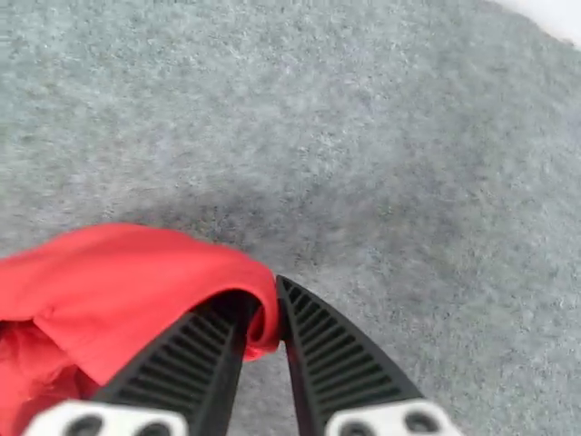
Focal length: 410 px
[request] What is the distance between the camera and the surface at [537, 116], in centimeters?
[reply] 26.9
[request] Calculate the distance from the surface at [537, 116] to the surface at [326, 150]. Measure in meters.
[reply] 0.145
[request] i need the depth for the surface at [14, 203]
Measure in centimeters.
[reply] 21.0
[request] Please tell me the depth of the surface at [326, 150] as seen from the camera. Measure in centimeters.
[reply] 24.2
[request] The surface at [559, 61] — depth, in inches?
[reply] 10.8
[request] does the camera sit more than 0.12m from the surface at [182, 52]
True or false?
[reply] True
